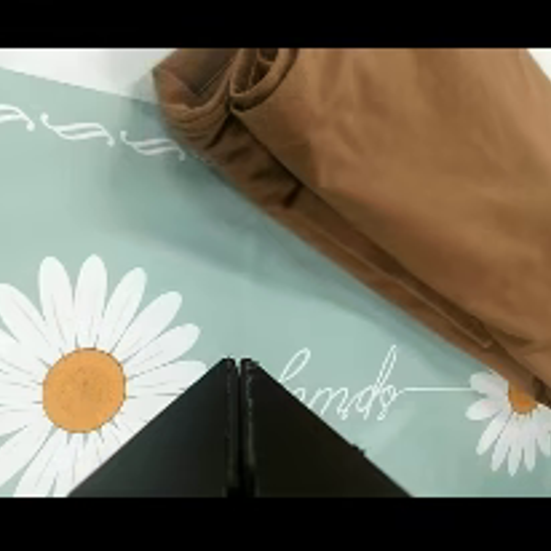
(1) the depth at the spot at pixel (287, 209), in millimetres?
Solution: 329 millimetres
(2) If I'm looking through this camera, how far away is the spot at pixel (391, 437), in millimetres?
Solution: 388 millimetres
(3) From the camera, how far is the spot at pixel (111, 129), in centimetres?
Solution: 28.2 centimetres
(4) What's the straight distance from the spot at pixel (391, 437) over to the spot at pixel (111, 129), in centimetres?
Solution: 24.0 centimetres
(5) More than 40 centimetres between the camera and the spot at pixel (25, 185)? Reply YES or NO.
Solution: NO
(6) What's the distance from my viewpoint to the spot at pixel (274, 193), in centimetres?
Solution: 32.4 centimetres
